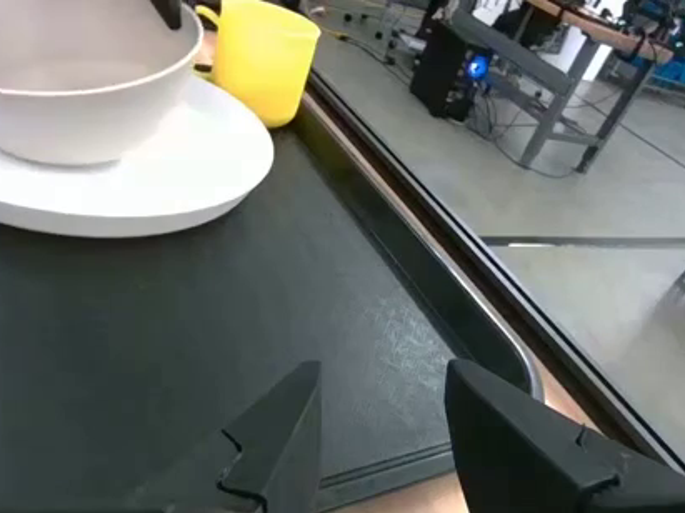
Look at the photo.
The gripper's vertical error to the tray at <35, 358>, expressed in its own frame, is 2 inches down.
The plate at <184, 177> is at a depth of 15 inches.
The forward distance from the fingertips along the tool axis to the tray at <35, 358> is 5 inches.
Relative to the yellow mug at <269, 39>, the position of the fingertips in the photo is lower.
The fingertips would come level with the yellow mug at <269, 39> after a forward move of 16 inches.
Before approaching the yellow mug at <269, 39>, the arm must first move 3 inches left and 4 inches up.
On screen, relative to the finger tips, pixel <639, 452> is lower.
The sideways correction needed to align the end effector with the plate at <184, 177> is 5 inches left.
